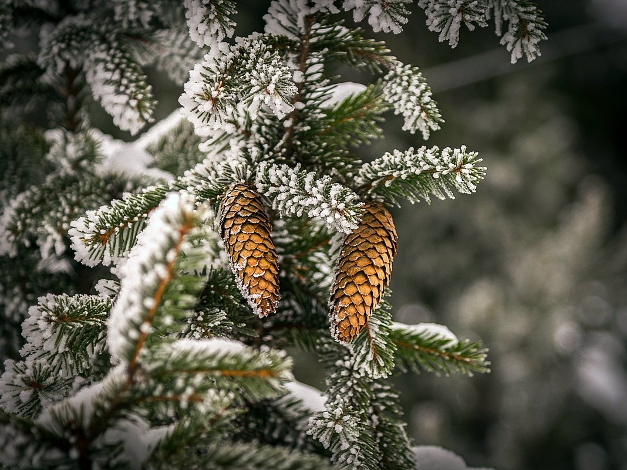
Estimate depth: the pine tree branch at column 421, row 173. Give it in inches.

approximately 14.5 inches

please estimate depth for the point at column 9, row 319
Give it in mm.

approximately 543 millimetres

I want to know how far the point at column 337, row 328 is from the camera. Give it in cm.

approximately 36.3 centimetres

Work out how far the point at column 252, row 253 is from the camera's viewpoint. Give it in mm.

approximately 362 millimetres

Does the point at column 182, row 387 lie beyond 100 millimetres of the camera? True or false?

true

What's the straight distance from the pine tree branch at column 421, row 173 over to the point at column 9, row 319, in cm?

approximately 41.9 centimetres

